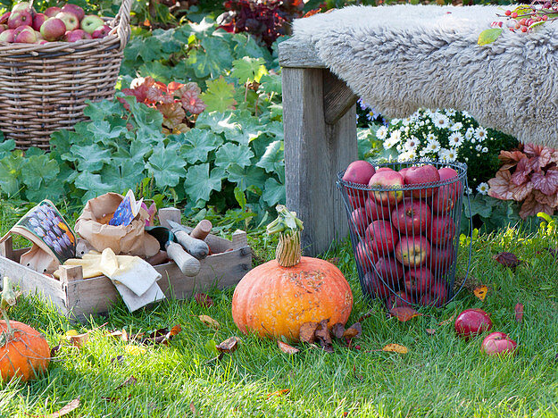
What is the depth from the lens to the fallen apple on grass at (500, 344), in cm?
446.6
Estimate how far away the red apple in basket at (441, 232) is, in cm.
464.0
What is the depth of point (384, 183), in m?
4.631
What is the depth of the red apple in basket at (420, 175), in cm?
465.8
